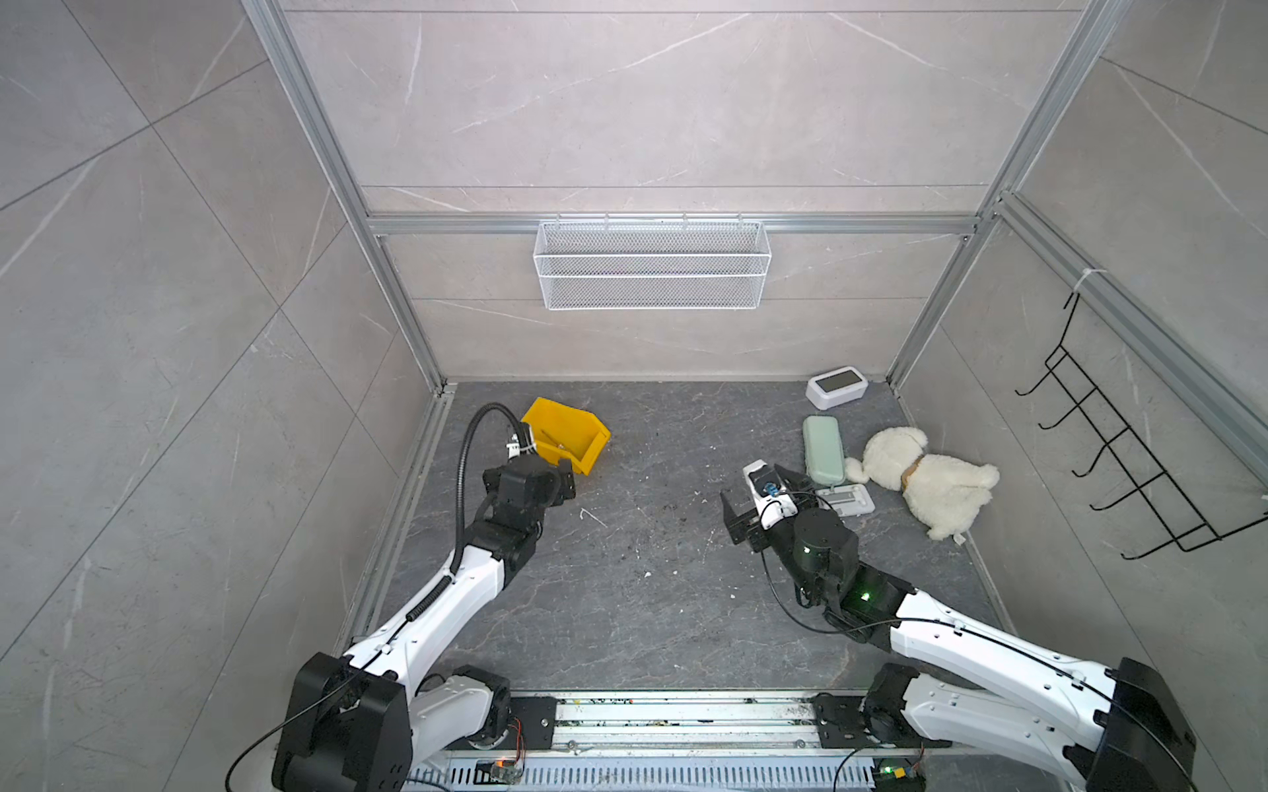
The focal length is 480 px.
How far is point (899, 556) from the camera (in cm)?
93.8
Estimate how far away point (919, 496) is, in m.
0.947
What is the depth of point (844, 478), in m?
1.023
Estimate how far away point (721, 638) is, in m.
0.839
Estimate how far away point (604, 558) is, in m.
0.929
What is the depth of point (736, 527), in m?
0.694
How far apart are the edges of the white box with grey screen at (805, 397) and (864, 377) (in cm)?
15.6
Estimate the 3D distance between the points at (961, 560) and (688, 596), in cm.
54.0
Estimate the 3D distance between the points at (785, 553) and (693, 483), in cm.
40.9
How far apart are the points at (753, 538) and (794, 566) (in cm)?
7.6
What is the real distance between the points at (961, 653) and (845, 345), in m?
0.853
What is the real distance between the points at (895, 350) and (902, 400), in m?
0.144
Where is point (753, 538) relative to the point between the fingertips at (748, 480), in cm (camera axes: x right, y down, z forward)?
-1.1, 7.4, -8.0
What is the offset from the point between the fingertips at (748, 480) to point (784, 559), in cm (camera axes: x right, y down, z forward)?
2.4, 9.4, -11.4
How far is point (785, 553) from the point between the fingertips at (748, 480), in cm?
15.1
